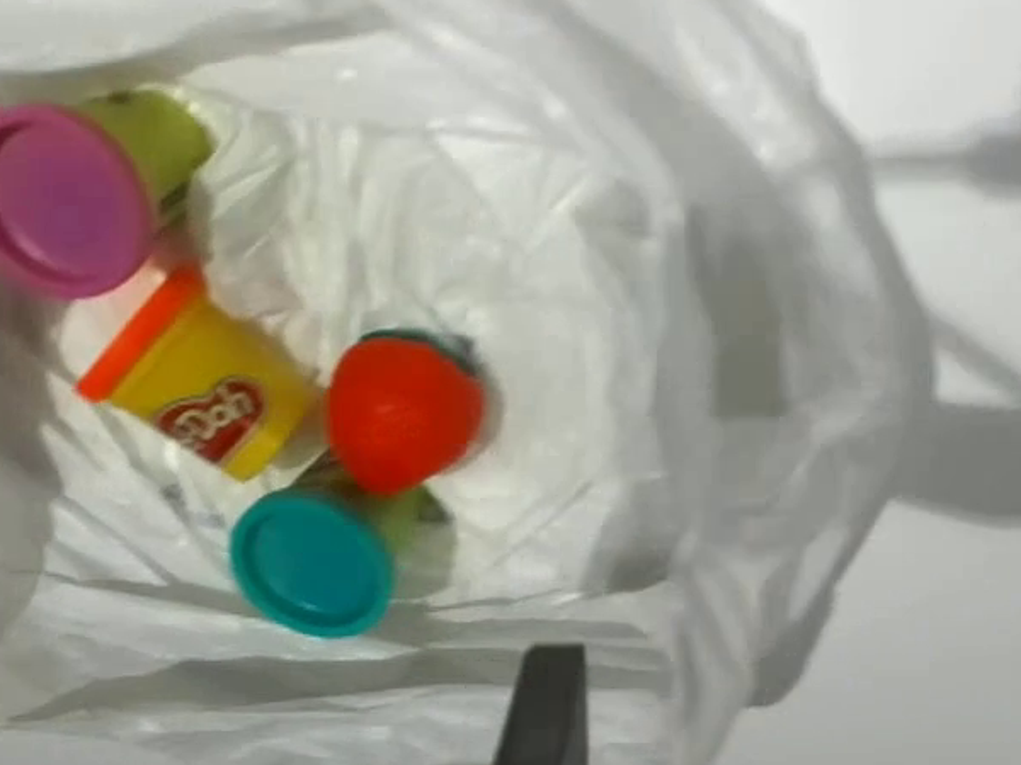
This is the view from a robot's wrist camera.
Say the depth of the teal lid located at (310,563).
37.8 centimetres

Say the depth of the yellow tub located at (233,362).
37.1 centimetres

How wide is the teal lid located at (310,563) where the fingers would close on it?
5.2 centimetres

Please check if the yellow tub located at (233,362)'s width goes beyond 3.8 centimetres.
Yes

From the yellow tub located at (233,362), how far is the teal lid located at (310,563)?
6.4 centimetres

